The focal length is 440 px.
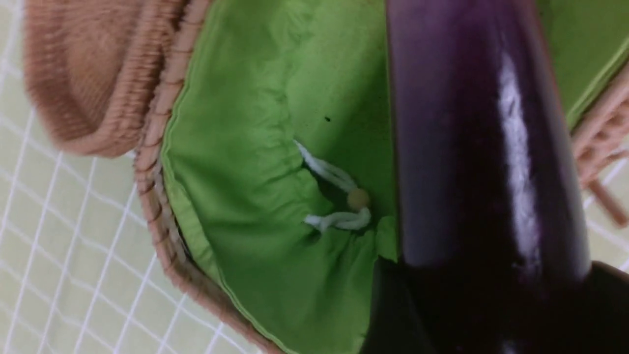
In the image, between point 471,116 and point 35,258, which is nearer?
point 471,116

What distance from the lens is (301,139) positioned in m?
0.260

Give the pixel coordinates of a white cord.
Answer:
(328, 221)

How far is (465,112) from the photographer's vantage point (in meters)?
0.099

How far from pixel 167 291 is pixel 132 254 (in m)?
0.045

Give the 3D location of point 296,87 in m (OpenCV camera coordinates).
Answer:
(-0.012, -0.054, 0.251)

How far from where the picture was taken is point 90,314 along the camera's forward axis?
42.4 cm

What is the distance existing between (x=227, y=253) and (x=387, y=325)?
0.139m

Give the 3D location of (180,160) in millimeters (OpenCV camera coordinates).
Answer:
(-63, -10, 205)

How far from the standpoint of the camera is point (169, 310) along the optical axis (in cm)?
38.6

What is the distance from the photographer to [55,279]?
0.431 meters

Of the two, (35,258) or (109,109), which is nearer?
(109,109)

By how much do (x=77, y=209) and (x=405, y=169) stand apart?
374mm

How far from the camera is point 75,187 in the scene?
393mm

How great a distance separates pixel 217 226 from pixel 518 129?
154 millimetres

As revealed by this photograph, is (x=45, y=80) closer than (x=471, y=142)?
No

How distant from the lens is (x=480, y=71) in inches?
3.92

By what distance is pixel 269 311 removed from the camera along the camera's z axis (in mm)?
201
